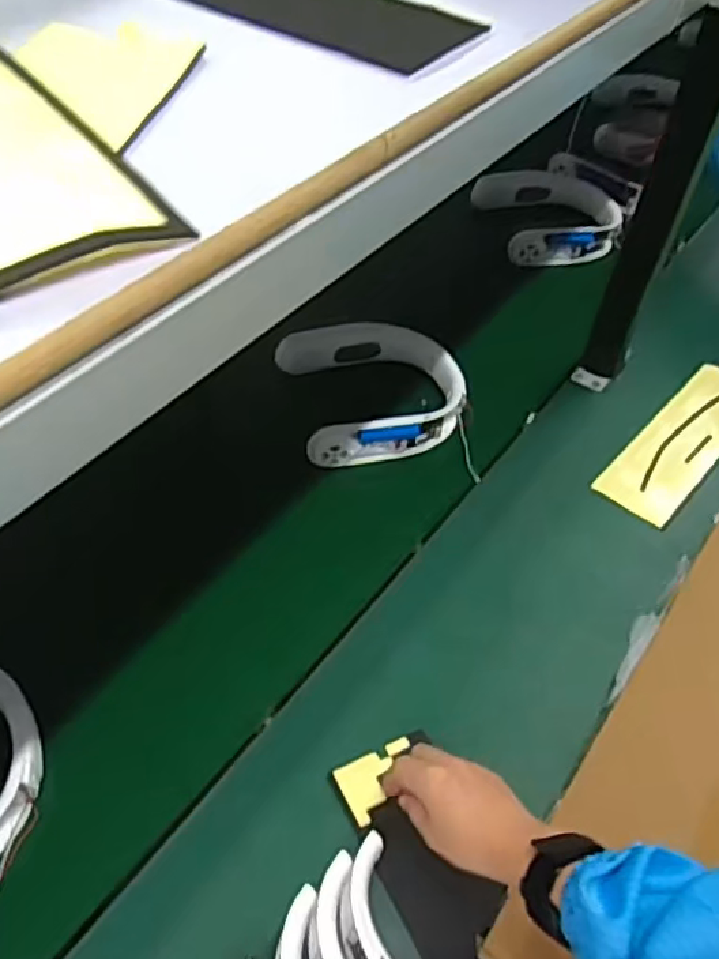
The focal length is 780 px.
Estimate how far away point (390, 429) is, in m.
0.88
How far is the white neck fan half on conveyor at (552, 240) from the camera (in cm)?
117.2
